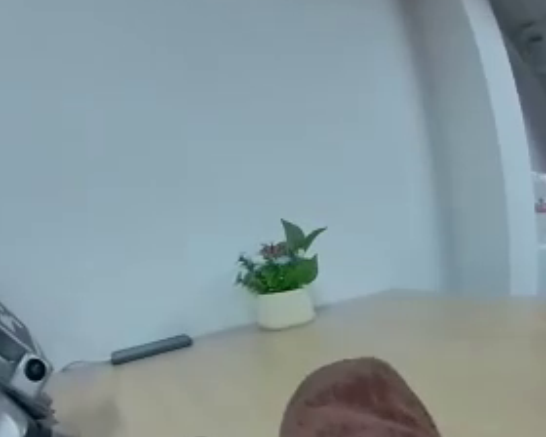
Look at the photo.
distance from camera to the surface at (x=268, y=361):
39.1 cm.
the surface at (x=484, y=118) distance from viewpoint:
113.4 cm.
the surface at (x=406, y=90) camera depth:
121.6 cm.
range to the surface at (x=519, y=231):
110.8 cm.
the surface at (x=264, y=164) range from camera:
81.7 cm.
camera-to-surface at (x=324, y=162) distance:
91.9 cm.
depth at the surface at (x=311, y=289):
80.2 cm.
